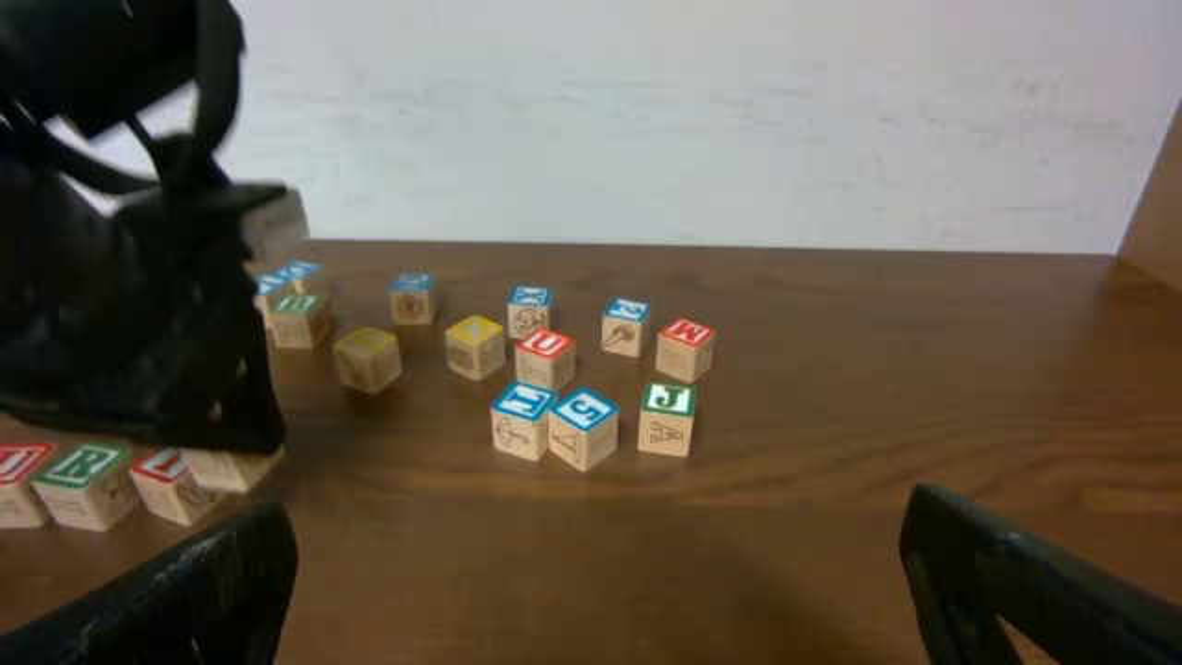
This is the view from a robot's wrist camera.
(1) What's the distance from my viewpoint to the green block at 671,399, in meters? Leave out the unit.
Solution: 0.352
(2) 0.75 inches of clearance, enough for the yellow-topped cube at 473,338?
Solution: no
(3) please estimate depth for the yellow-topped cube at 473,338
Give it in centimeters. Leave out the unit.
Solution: 40.5
